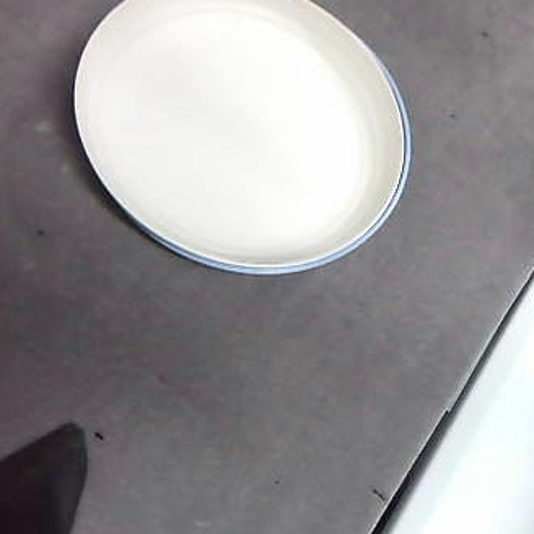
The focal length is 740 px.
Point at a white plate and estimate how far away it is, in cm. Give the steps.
Location: (236, 118)
Opposite edges: (120, 3), (361, 244)
Apparent span = √((361 − 120)² + (244 − 3)²) = 341 px
Real span ≈ 21.5 cm
Distance from the camera = focal length × real span ÷ apparent span = 740 × 21.5 ÷ 341 = 46.7 cm
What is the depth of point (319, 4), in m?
0.54
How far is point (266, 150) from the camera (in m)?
0.48
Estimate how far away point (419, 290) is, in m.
0.48
